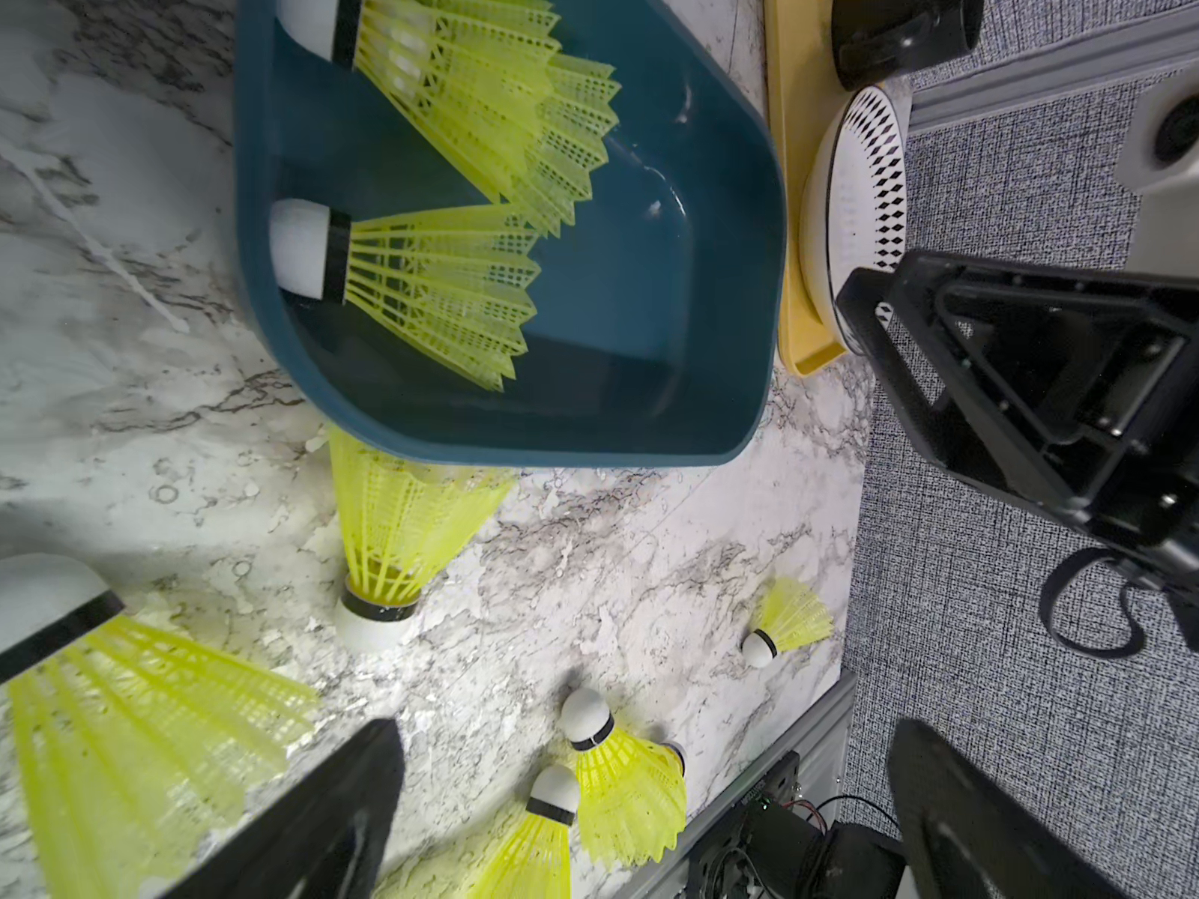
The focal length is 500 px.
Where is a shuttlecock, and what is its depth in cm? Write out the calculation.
Position in the image: (153, 725)
Edges: (89, 569), (202, 838)
Apparent size = sqrt((202 - 89)^2 + (838 - 569)^2) = 292 px
Physical size: about 7.0 cm
Depth = focal length * physical size / apparent size = 500 * 7.0 / 292 = 12.0 cm
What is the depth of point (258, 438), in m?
0.164
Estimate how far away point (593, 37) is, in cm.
19.7
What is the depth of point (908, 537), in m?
0.679
